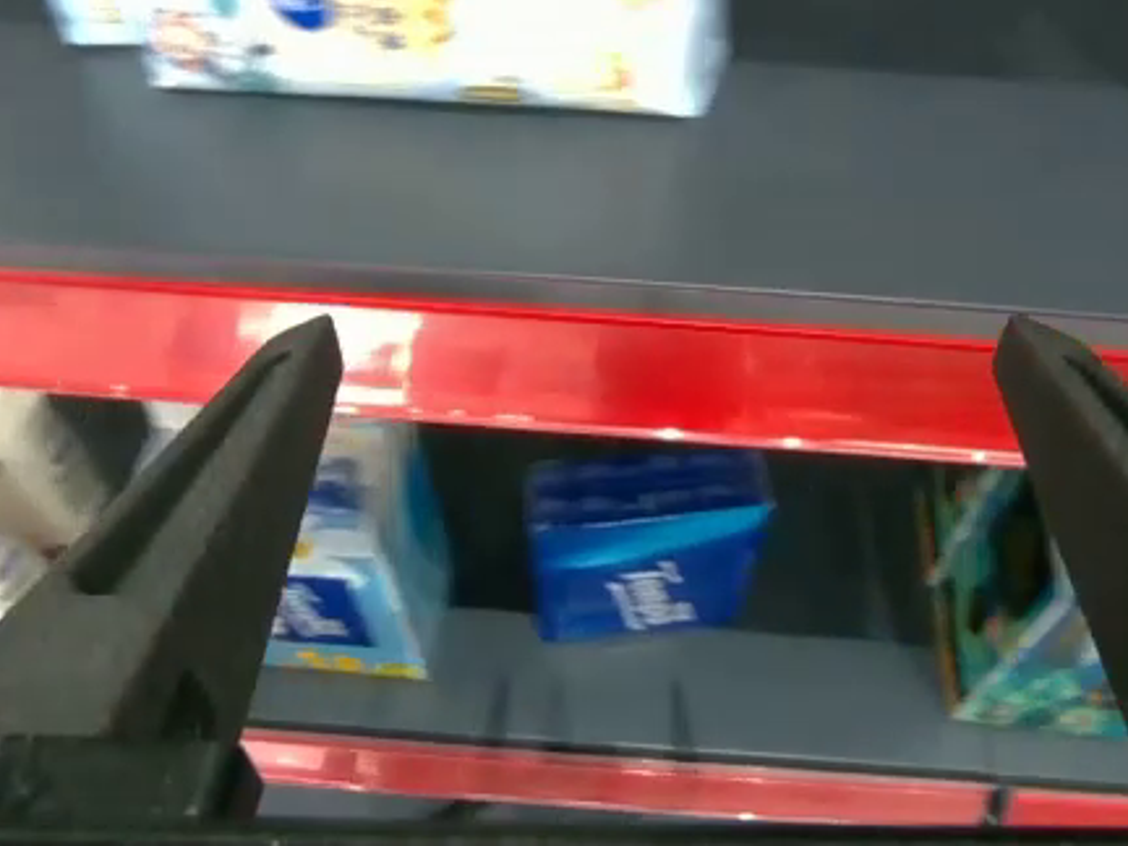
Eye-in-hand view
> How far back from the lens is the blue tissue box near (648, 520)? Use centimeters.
47.1 cm.
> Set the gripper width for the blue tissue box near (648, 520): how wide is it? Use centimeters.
Somewhere near 12.9 cm.
